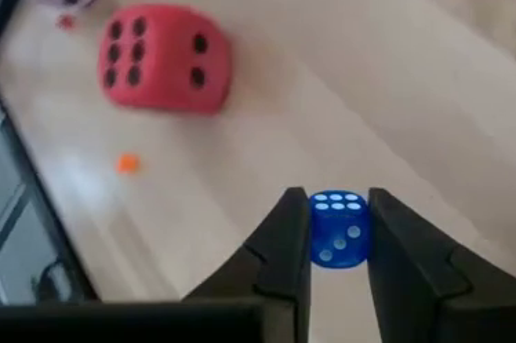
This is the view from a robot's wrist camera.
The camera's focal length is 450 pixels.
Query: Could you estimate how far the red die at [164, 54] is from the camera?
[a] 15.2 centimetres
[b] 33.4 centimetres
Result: b
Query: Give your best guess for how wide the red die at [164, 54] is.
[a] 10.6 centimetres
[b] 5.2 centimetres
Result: a
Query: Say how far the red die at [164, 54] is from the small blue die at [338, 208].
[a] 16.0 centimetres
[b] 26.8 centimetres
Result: b
